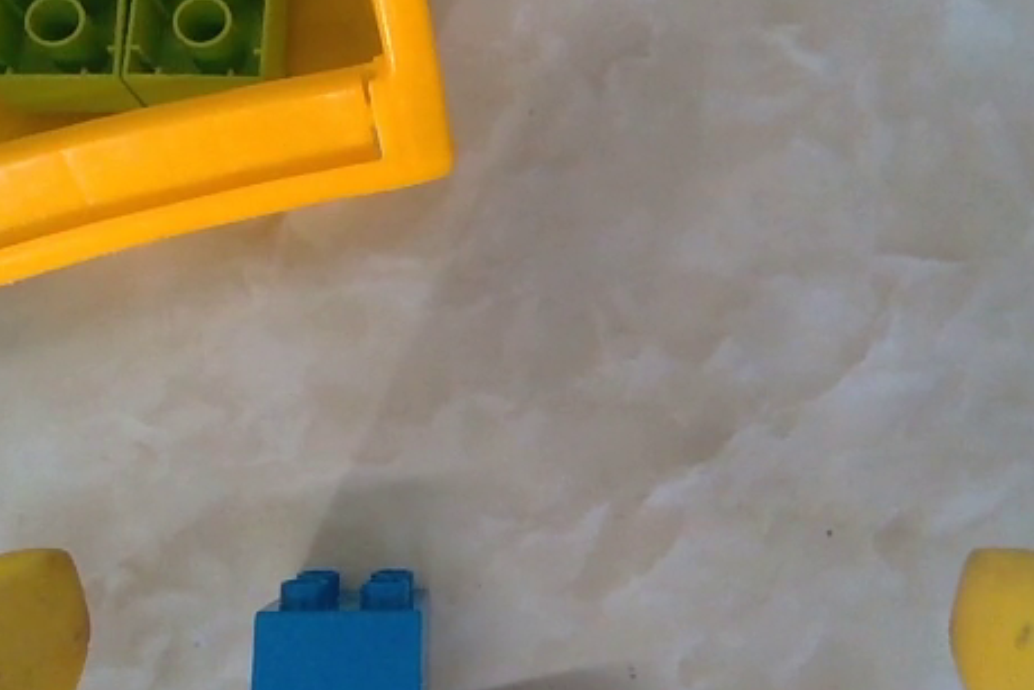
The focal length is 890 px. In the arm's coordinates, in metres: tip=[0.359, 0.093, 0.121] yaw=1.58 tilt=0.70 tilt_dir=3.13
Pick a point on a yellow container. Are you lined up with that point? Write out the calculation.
Yellow container: at (158, 162)
Where the gripper would land if it went straight down: (511, 538)
Offset right in the picture ≈ -0.072 m
Offset up in the picture ≈ 0.075 m
Picture right, in the arm's axes = (cos(yaw), sin(yaw)) = (cos(1.58), sin(1.58)) = (-0.009, 1.000)
Picture up, in the arm's axes = (-sin(yaw), cos(yaw)) = (-1.000, -0.009)
Move = offset right · picture right + offset up · picture up = -0.072 · (-0.009, 1.000) + 0.075 · (-1.000, -0.009) = (-0.074, -0.073) m
Target = tip + move = (0.359, 0.093) + (-0.074, -0.073) = (0.285, 0.020) m
Length of the move = √((-0.074)² + (-0.073)²) = 0.104 m
Lined up (within 0.02 m)? 0.104 ≥ 0.02, so no
